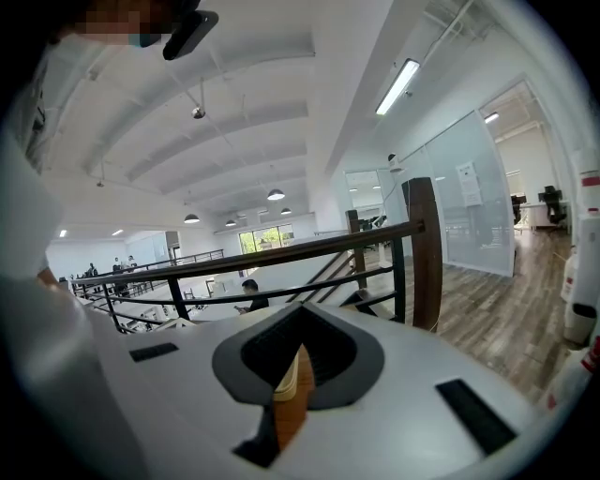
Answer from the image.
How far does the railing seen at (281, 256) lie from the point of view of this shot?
Roughly 0.70 m

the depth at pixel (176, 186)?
Roughly 4.21 m

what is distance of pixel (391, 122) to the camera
Roughly 2.53 m

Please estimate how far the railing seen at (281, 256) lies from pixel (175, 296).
Roughly 0.81 m

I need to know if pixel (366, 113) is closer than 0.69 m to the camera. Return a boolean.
False

